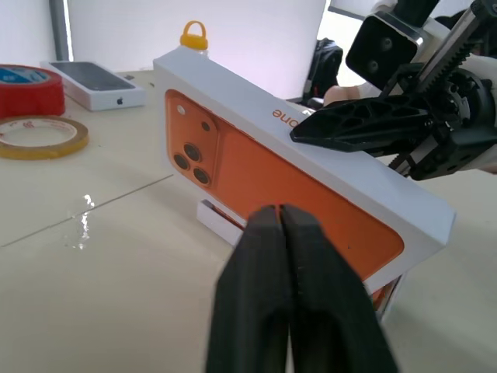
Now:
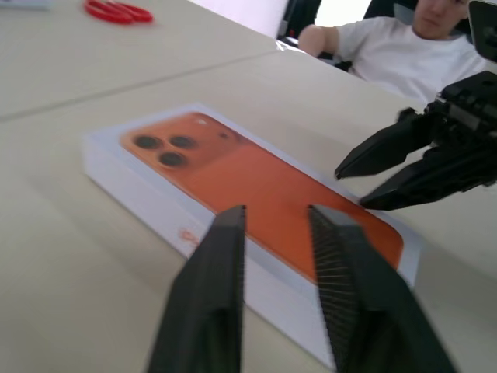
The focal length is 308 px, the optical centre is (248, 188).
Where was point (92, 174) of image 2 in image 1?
[201, 215]
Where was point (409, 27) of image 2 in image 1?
hidden
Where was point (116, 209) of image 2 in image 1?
[218, 236]
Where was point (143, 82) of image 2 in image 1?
hidden
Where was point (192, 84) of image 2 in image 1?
hidden
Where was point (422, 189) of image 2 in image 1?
hidden
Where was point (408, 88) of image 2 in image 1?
hidden
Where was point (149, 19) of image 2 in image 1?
hidden
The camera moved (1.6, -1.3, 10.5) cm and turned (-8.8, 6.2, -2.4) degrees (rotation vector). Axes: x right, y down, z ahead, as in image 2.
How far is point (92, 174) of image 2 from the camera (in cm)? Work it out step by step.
Same point in image 1: (201, 215)
Lens distortion: small
Corrected for the turn = (201, 215) rotated by (8.8, -6.2, 2.4) degrees = (166, 165)
Shift in x = 166 - 92 = 74 px
Pixels from centre = 166 - 248 = -82 px
Depth = (focal length * move right - pixels from centre * move ahead) / shift = (308 * 1.6 - (-82) * 10.5) / 74 = (492.8 - (-861)) / 74 = 1353.8 / 74 = 18.3 cm
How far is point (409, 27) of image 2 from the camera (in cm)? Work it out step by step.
Same point in image 1: hidden, so can't triangulate
Estimated depth ≈ 96.2 cm
